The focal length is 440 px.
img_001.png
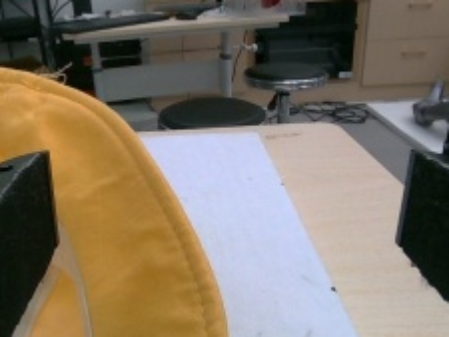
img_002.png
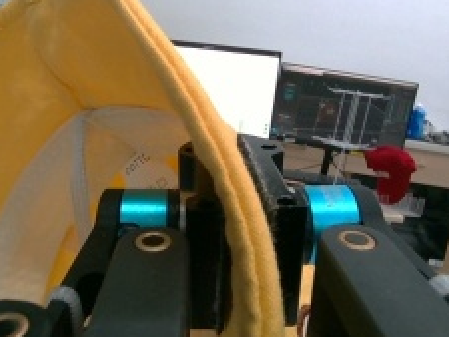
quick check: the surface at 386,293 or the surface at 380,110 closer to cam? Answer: the surface at 386,293
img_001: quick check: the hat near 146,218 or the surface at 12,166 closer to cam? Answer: the surface at 12,166
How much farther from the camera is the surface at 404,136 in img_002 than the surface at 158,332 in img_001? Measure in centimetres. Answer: 172.1 cm
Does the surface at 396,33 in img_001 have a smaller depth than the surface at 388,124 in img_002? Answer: no
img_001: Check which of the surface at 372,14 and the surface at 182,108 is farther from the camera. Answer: the surface at 372,14
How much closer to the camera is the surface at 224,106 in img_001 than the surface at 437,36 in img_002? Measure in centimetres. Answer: 163.9 cm
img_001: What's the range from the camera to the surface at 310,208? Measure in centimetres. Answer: ~35.7 cm
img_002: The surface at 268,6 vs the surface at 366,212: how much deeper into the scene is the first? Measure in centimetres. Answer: ~287.0 cm
